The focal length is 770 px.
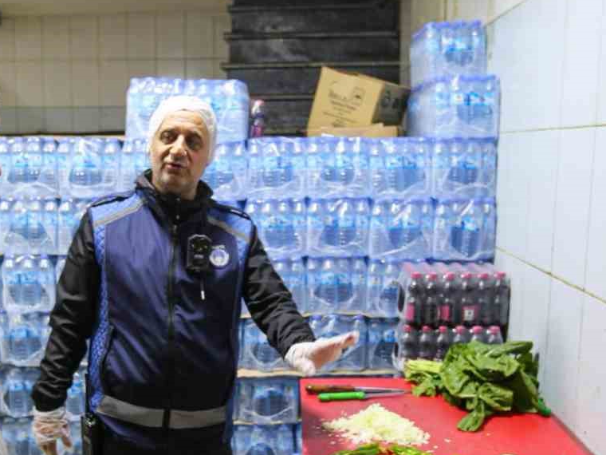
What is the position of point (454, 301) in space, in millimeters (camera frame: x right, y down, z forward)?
(555, 276, 2885)

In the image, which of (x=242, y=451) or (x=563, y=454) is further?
(x=242, y=451)

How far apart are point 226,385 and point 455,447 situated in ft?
2.16

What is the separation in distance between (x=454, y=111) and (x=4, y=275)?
6.61ft

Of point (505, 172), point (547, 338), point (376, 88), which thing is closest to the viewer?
point (547, 338)

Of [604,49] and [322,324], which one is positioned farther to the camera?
[322,324]

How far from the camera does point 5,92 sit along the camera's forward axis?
7.02m

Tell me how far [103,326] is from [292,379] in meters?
1.34

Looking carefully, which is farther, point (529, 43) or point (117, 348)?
point (529, 43)

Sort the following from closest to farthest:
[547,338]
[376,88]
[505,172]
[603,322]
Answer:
[603,322]
[547,338]
[505,172]
[376,88]

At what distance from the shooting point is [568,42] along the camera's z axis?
7.59ft

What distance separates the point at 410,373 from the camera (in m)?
2.69

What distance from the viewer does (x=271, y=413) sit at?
3.34 metres

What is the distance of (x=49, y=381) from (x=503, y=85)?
198 centimetres

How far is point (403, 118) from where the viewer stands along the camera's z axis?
3.89 meters

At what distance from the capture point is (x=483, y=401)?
229 cm

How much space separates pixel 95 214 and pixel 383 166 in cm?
145

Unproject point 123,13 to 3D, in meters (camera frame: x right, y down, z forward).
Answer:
(-1.60, -1.89, 6.99)

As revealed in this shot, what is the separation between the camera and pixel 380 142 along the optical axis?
3.33 m

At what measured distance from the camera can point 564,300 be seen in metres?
2.29

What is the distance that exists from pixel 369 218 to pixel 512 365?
3.73 feet

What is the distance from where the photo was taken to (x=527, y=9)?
2.71m

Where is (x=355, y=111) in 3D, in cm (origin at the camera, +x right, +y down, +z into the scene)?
(24, -54, 375)
